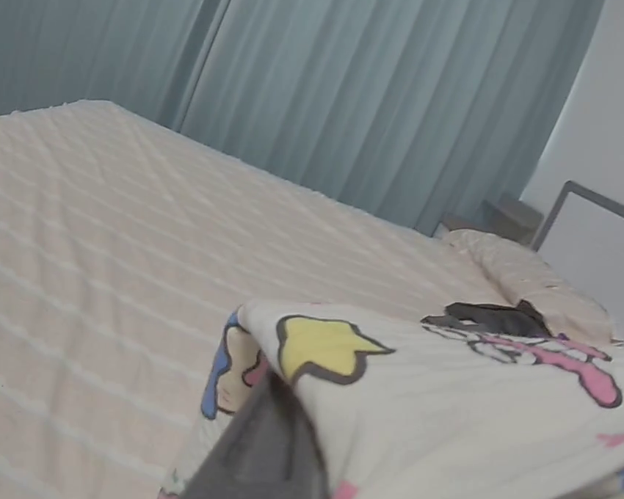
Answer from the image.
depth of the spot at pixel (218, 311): 0.65 meters
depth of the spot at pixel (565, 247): 1.44 meters
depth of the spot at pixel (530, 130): 1.70 meters
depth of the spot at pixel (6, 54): 1.42 meters
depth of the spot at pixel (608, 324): 1.08 meters
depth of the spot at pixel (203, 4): 1.39 meters
